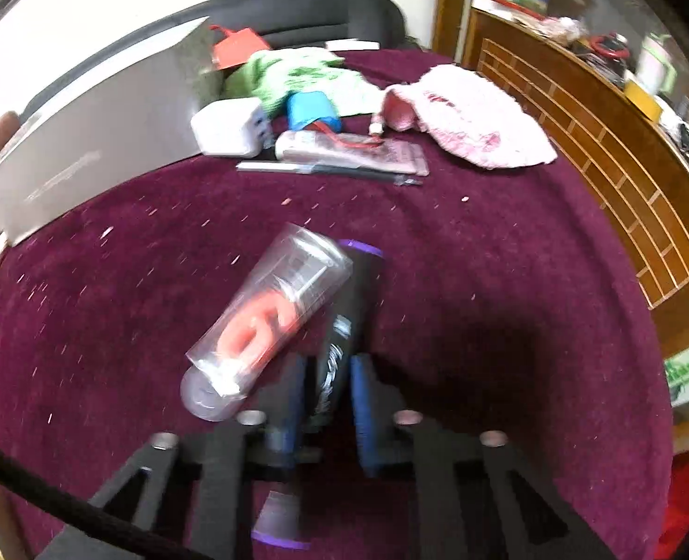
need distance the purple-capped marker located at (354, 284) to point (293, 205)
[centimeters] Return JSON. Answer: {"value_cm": 7}
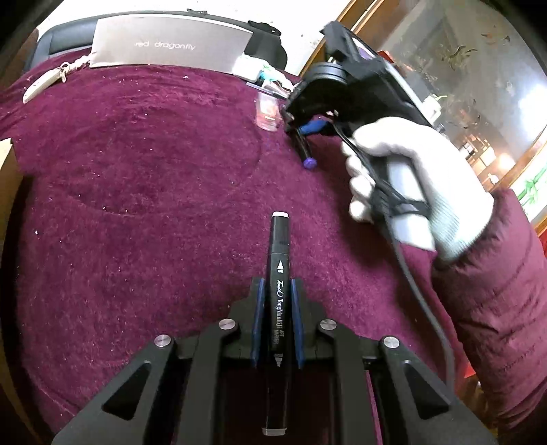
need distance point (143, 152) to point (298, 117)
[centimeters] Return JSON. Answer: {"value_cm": 17}
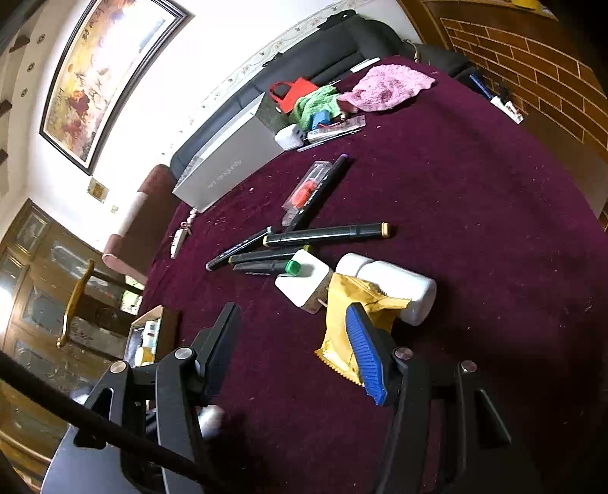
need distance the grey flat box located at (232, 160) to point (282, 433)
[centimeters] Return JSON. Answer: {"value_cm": 46}
